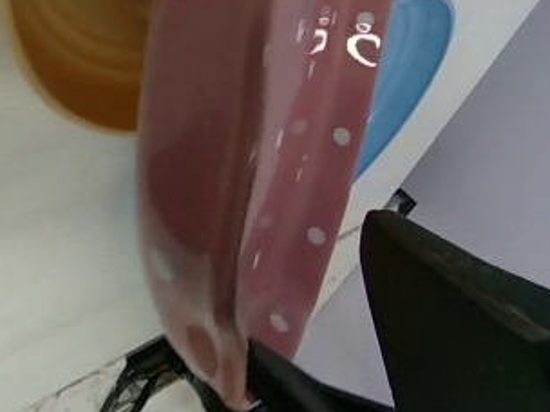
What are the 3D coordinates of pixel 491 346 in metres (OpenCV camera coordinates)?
(0.026, 0.017, 0.093)

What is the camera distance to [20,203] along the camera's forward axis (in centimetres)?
25.9

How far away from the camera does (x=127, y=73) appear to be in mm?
214

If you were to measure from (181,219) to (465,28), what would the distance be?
1.406ft

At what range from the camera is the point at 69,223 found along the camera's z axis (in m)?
0.299

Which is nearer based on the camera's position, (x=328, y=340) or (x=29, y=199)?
(x=29, y=199)

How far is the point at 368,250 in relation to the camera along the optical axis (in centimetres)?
14.5

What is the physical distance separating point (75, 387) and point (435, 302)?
0.404m

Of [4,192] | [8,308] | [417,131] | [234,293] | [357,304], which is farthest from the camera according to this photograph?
[357,304]

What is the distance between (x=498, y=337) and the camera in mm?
91

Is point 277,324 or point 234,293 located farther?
point 277,324

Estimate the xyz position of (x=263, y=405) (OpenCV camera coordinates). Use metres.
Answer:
(-0.003, 0.046, 0.172)

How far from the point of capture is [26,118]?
0.735 feet

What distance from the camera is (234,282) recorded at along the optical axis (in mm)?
128

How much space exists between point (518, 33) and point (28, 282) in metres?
0.530

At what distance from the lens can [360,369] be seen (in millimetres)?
890
